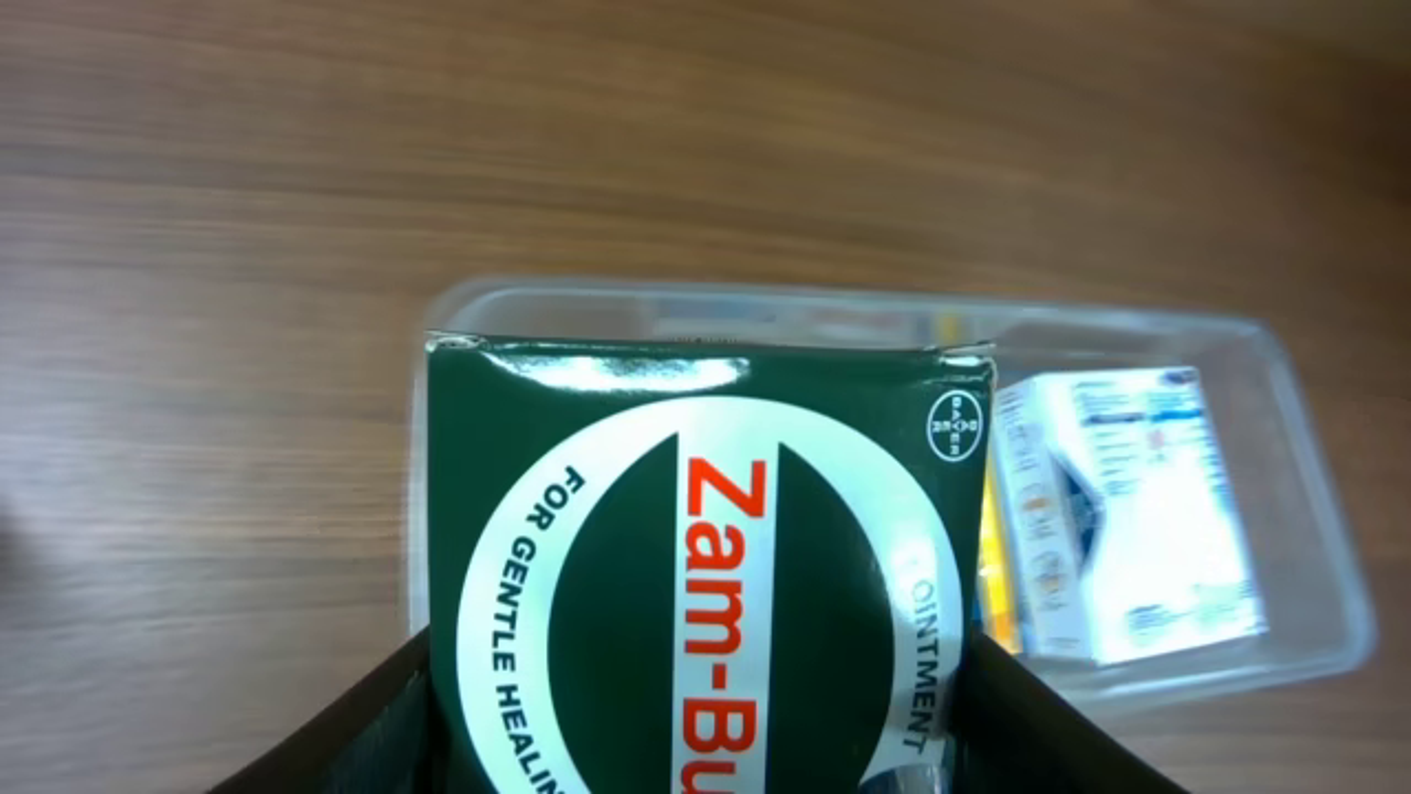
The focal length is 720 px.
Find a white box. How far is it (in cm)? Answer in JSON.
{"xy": [1129, 554], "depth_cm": 25.7}
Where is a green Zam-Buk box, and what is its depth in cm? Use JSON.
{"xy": [702, 499], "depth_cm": 7.2}
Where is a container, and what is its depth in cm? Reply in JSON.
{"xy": [1050, 338], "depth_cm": 37.8}
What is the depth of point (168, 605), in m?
0.232
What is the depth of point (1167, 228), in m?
0.434
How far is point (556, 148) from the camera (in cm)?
32.5
